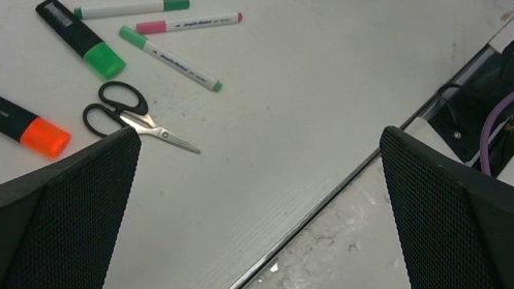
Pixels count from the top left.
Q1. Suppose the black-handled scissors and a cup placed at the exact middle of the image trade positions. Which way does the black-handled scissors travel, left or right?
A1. right

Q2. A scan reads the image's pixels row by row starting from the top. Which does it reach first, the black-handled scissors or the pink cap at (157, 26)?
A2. the pink cap

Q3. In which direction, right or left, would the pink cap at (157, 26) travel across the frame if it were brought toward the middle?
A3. right

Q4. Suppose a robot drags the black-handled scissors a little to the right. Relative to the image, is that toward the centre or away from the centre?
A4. toward the centre

